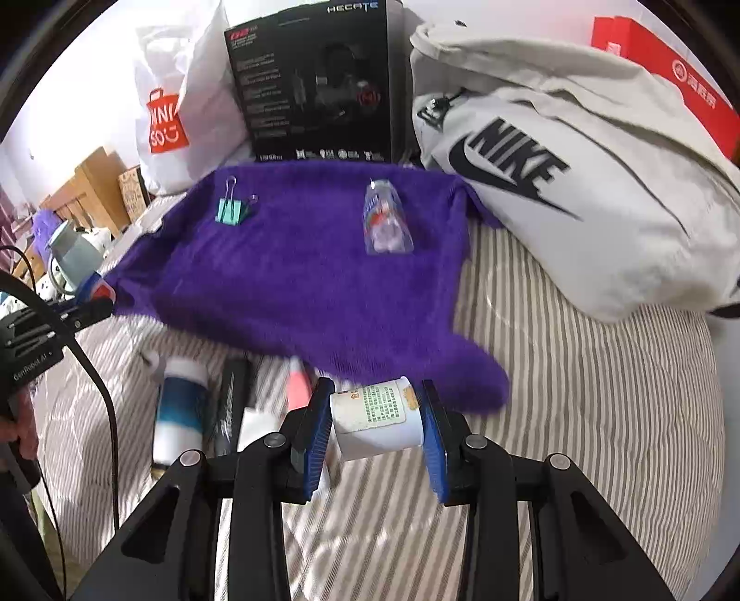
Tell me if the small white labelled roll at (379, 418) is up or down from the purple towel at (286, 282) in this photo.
down
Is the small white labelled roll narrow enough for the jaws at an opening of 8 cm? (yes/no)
yes
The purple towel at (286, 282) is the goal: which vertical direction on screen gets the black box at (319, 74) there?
down
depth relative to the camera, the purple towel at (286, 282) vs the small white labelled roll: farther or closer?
farther
